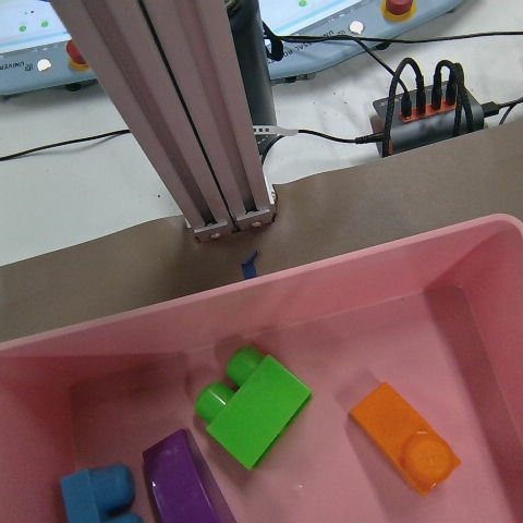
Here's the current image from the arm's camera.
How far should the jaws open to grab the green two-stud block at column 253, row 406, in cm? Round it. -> 7
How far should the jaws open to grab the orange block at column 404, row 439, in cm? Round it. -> 3
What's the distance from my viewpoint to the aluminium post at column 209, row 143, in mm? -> 287
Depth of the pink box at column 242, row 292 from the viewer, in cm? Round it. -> 29
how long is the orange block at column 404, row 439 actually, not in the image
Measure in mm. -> 70
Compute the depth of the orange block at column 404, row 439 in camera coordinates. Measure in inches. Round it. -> 12
